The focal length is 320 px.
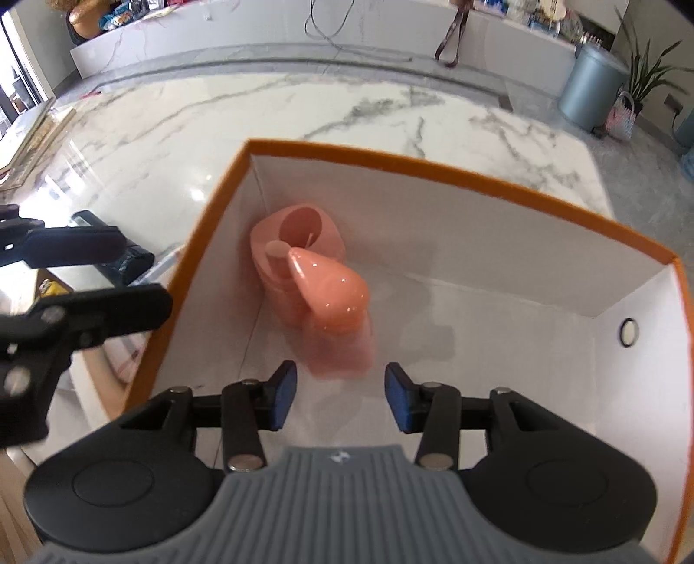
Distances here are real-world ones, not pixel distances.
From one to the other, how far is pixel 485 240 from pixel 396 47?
1.498m

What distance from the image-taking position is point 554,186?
30.1 cm

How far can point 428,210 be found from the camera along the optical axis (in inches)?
6.90

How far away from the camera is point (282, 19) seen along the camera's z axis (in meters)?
1.128

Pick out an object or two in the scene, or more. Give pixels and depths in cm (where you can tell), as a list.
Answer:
- orange cardboard box (434, 167): 14.8 cm
- pink pump bottle (332, 289): 13.4 cm
- barcode (126, 256)
- box floor (499, 369): 21.4 cm
- pink container (299, 230): 18.7 cm

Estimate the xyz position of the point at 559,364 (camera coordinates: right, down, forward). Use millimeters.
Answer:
(174, 58, 213)

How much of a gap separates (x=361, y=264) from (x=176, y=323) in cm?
15.1

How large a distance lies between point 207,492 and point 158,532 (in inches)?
0.50

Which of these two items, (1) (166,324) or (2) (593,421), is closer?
(1) (166,324)

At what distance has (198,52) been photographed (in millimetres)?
1299

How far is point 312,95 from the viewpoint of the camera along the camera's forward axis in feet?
1.192

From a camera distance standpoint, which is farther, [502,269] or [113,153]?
[113,153]

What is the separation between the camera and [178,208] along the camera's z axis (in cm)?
28.4

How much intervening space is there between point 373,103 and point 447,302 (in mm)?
270

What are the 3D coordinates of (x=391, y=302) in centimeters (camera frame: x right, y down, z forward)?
(3.6, 0.8, 23.7)

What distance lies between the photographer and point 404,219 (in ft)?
0.612

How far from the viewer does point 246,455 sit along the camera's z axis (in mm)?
58

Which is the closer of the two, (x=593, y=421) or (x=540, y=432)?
(x=540, y=432)
